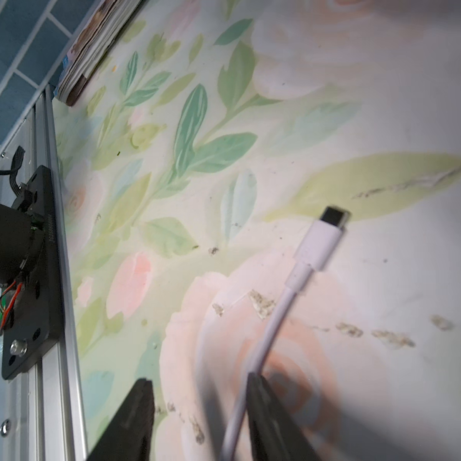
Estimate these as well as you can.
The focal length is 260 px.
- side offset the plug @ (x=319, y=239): right 4.9 cm
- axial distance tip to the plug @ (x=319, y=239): 2.9 cm
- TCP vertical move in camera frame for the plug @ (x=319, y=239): up
